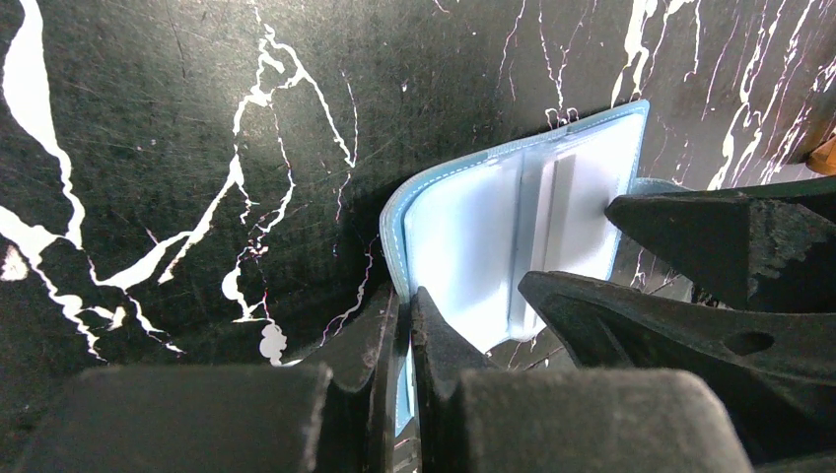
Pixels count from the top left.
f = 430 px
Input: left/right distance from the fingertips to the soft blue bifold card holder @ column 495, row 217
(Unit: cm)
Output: Right by 3.4 centimetres.
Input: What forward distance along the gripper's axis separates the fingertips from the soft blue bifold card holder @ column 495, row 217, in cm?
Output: 2.8 centimetres.
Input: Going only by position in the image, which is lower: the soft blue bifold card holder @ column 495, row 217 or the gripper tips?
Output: The gripper tips.
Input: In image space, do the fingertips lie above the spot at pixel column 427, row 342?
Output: Yes.
